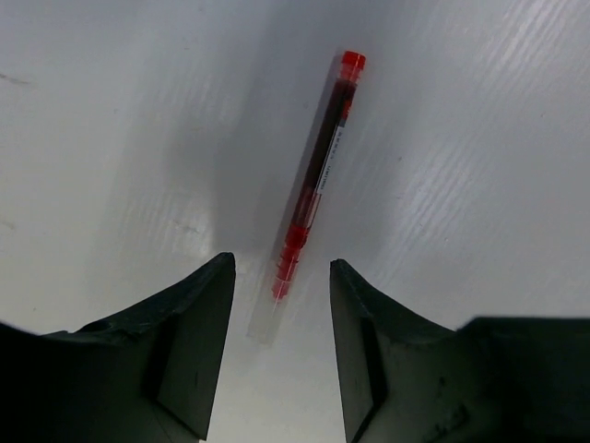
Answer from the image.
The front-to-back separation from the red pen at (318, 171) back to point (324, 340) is 0.033 m.
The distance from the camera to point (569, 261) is 0.179 m.
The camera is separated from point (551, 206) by 0.169 m.
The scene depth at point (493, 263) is 0.178 m.
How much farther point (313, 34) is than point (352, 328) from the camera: 0.051 m.
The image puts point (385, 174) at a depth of 0.162 m.
